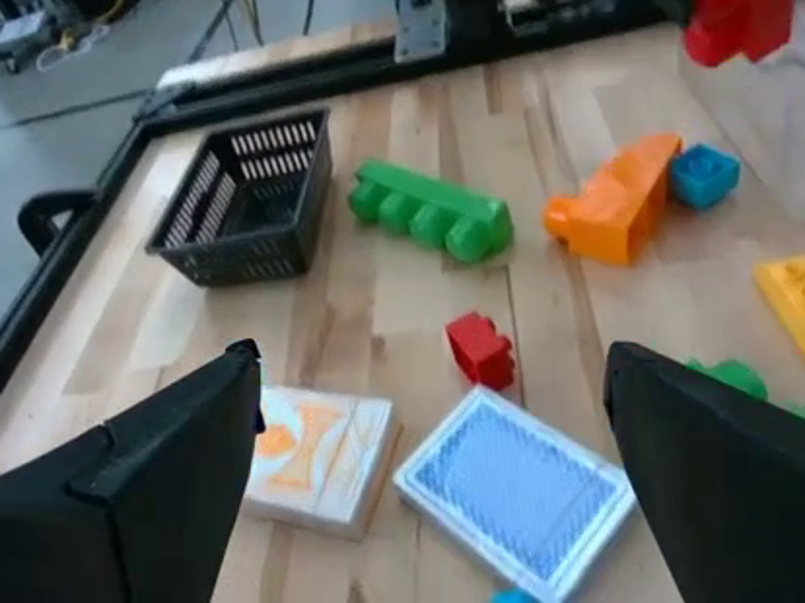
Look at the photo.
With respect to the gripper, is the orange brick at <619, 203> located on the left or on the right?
Right.
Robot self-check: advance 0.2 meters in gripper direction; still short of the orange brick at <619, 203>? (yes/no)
Yes.
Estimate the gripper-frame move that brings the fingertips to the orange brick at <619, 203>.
0.129 meters right, 0.040 meters down and 0.263 meters forward.
